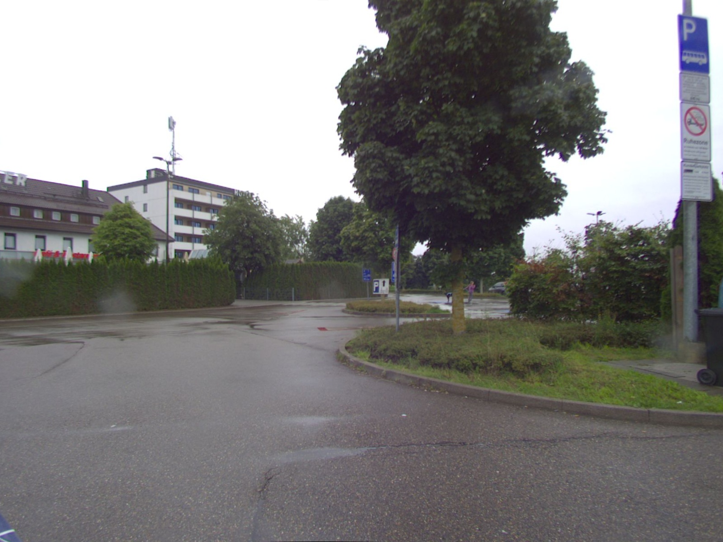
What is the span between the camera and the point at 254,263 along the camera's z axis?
115 feet

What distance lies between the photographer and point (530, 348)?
6.70m

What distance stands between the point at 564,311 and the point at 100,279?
23.2 m

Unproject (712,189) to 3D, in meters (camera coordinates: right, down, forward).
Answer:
(5.41, -1.23, 7.44)

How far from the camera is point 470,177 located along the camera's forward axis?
23.6 feet

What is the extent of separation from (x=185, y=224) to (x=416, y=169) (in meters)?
77.1

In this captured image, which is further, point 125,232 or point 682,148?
point 125,232

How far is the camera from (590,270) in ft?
36.8

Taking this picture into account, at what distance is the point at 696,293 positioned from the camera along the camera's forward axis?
7.40 meters

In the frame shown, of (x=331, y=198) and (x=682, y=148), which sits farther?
(x=331, y=198)

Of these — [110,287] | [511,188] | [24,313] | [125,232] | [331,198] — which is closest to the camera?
[511,188]

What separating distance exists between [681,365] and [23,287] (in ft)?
86.2

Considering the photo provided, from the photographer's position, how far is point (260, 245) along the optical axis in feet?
113

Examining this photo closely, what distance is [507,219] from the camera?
26.0 feet

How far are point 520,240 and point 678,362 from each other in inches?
120

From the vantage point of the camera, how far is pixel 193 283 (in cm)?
2759

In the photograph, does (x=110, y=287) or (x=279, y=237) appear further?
(x=279, y=237)

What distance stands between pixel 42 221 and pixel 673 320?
50.6 m

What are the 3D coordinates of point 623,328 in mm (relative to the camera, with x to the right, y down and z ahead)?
(5056, 1075, 9178)

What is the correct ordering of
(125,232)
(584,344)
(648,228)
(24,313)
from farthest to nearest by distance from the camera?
1. (125,232)
2. (24,313)
3. (648,228)
4. (584,344)

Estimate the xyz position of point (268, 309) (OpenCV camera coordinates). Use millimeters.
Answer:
(-7371, 2938, 35182)

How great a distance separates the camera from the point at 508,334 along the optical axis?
8445 millimetres

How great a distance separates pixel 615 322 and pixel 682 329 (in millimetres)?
1202
